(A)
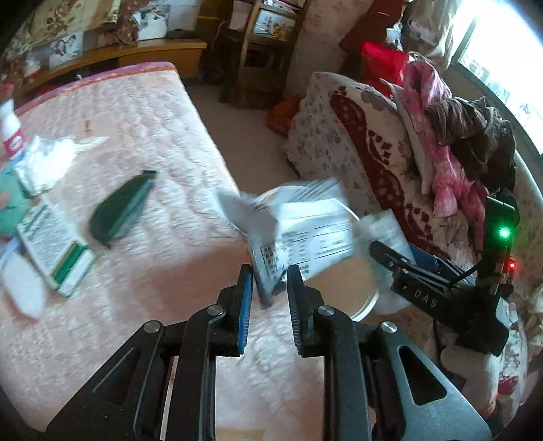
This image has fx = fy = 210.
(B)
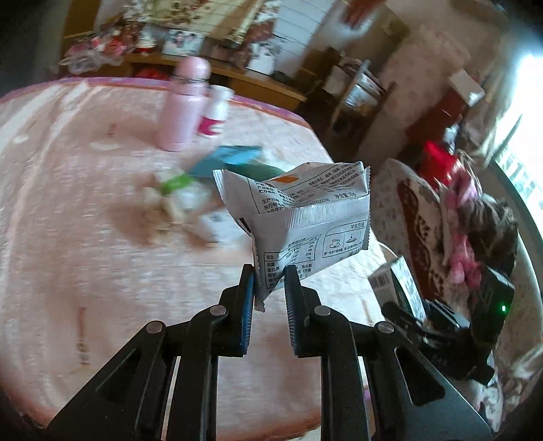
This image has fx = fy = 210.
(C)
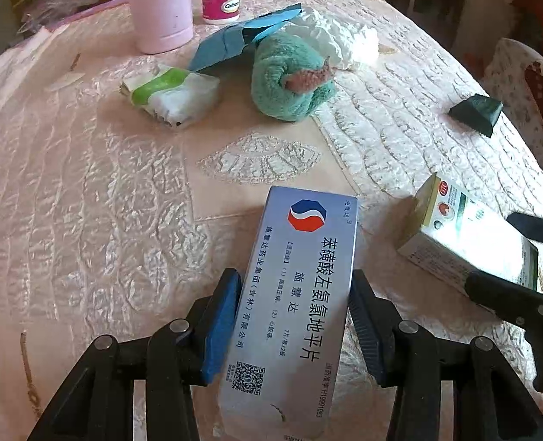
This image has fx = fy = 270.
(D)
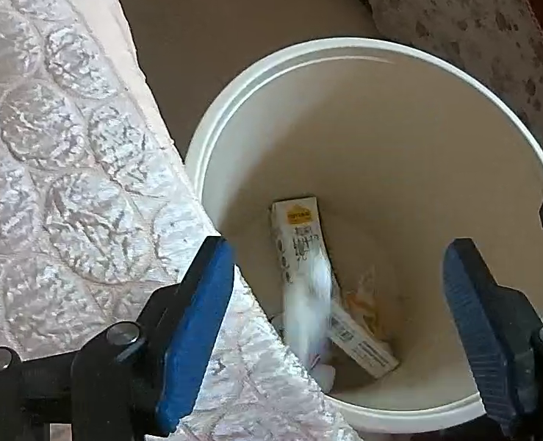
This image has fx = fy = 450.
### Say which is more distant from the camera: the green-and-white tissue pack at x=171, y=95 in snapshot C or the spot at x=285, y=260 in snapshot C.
The green-and-white tissue pack at x=171, y=95 in snapshot C

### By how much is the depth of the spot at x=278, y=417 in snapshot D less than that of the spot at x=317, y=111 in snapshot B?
129.5 cm

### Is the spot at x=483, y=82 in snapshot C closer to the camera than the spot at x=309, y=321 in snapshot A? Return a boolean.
False

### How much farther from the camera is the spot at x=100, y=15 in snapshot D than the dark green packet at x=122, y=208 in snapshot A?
2.9 cm

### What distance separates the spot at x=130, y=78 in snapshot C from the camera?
17.2 cm

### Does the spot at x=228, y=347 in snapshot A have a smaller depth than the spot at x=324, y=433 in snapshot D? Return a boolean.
True

